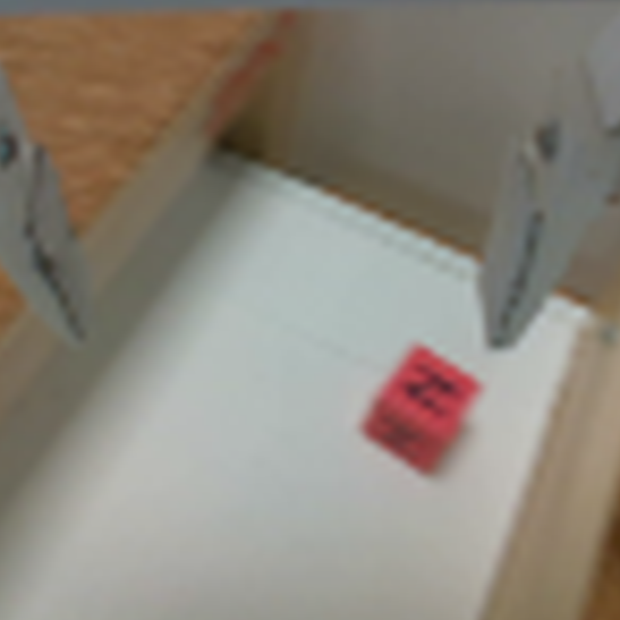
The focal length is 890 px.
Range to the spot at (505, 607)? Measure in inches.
13.2 inches

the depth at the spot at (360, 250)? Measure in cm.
45.8 centimetres

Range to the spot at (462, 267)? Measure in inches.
18.1 inches

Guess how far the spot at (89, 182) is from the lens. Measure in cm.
31.3 centimetres

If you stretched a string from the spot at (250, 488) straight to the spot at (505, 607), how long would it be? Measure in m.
0.111 metres

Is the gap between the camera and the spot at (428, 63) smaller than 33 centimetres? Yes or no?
no

